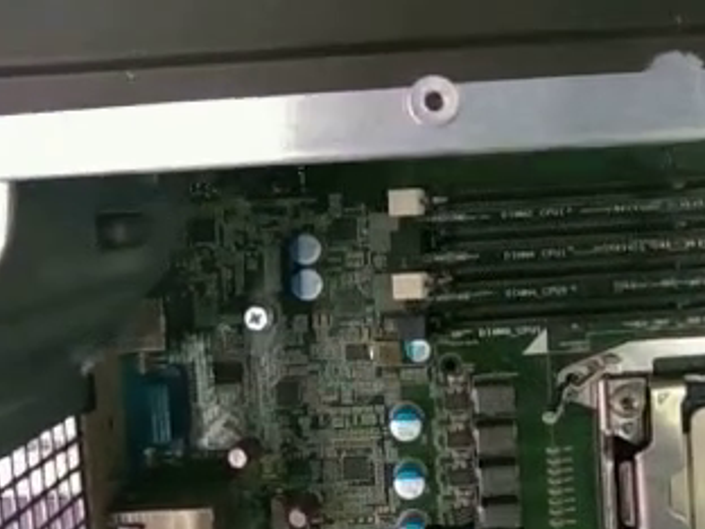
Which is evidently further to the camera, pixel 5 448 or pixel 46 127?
pixel 5 448

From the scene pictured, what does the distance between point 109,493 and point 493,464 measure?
9.6 centimetres

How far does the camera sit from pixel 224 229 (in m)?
0.24

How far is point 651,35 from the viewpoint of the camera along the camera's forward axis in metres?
0.08

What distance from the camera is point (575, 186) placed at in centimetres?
23.1

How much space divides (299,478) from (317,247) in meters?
0.06

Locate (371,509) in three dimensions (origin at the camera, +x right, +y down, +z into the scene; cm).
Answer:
(0.5, 6.6, 24.4)

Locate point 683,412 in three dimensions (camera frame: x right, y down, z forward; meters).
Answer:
(0.086, 0.038, 0.226)

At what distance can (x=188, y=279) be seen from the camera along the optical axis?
24.3cm

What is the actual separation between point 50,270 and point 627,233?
0.15 meters

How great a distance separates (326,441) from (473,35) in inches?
6.90

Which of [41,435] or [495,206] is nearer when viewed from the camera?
[41,435]

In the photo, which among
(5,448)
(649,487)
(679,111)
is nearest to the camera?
(679,111)

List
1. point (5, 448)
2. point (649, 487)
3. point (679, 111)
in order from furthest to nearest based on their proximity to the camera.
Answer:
point (649, 487) → point (5, 448) → point (679, 111)

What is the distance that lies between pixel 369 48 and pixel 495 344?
162mm

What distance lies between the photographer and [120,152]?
0.288 ft

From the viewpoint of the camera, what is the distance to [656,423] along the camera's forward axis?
0.23 meters

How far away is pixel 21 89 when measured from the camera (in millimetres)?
88

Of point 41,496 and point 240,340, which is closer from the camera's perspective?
point 41,496

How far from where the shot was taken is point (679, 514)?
22.9cm

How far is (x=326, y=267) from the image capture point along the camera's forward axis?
24.0cm

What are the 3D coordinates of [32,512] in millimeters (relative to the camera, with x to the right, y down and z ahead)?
(-64, 49, 186)

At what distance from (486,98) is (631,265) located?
0.16 m
